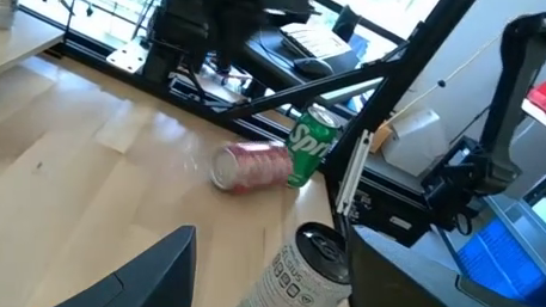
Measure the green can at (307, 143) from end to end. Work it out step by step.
Real size ≈ 10.2 cm
Endpoints: (292, 169), (327, 112)
Size in the image = √((327 − 292)² + (169 − 112)²) = 67 px
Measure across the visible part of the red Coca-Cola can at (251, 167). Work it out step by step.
Real size ≈ 6.5 cm
Endpoints: (251, 142), (251, 189)
Size in the image = 189 − 142 = 47 px
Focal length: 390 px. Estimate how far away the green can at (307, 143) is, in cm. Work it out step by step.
Distance = focal length × real size ÷ size in the image = 390 × 10.2 ÷ 67 = 59.4 cm
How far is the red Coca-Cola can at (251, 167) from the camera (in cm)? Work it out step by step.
Distance = focal length × real size ÷ size in the image = 390 × 6.5 ÷ 47 = 53.9 cm
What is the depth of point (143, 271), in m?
0.075
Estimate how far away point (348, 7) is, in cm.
256.8
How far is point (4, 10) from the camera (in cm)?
51.4
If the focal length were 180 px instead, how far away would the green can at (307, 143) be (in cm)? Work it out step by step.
Distance = focal length × real size ÷ size in the image = 180 × 10.2 ÷ 67 = 27.4 cm
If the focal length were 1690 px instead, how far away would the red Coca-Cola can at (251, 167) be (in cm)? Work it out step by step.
Distance = focal length × real size ÷ size in the image = 1690 × 6.5 ÷ 47 = 233.7 cm
